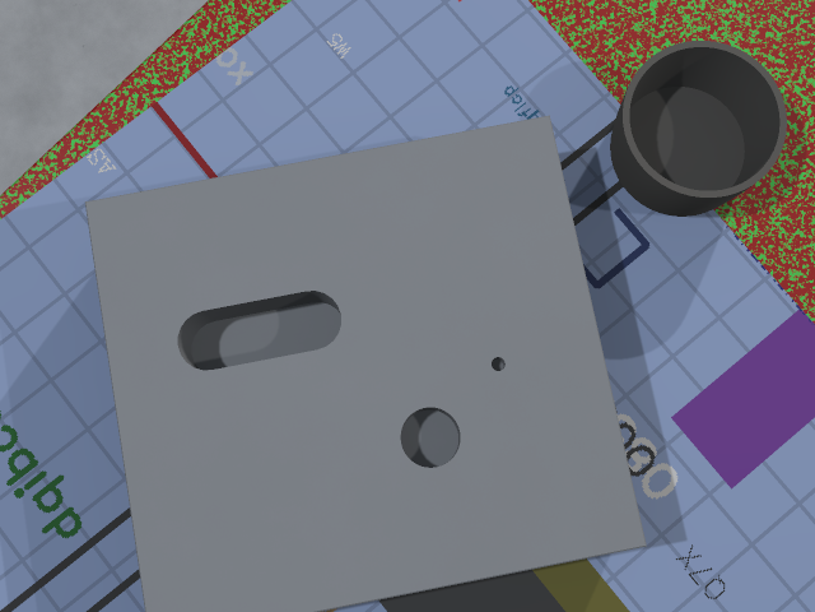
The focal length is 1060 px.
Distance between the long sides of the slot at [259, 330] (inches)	0.9
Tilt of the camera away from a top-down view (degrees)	9
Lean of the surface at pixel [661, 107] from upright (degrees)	90
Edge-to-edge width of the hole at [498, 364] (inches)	0.2
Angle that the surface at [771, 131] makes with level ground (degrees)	88
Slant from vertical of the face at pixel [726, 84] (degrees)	4
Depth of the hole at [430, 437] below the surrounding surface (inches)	0.6
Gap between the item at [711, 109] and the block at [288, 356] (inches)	1.3
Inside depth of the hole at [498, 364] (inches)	0.3
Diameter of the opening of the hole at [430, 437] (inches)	0.9
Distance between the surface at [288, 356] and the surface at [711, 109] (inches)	9.1
